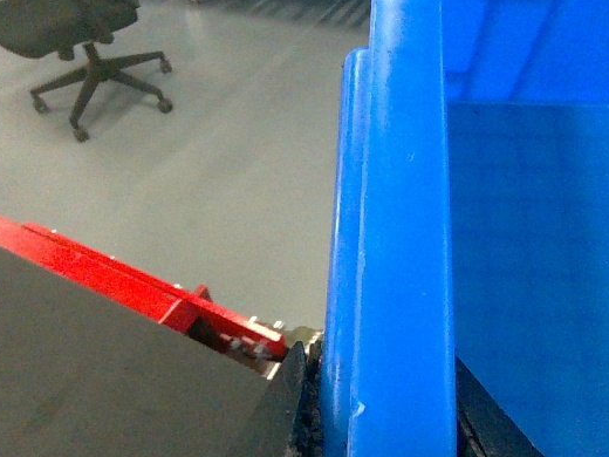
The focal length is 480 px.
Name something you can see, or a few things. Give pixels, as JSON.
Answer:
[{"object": "office chair", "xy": [75, 19]}]

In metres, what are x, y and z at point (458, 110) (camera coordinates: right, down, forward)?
(0.092, -0.071, 0.283)

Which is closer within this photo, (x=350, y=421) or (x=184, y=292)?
(x=350, y=421)

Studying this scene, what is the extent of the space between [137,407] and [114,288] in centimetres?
13.1

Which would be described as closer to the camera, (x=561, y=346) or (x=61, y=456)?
(x=561, y=346)

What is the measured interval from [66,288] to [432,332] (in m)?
0.450

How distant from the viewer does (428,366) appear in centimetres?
6.9

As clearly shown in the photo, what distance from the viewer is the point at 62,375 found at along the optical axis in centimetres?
38.8

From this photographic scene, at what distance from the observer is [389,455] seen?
2.53 inches

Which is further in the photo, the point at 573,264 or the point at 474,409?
the point at 573,264

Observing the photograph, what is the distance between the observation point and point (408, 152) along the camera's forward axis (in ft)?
0.277

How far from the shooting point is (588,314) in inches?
9.00

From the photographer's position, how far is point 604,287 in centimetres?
23.3

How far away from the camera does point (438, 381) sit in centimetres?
6.8

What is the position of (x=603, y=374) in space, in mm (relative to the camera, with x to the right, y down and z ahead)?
(144, 70, 216)

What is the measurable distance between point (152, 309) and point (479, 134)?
30.8cm

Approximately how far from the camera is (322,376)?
7.8cm

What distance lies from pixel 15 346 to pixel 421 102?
1.448 ft
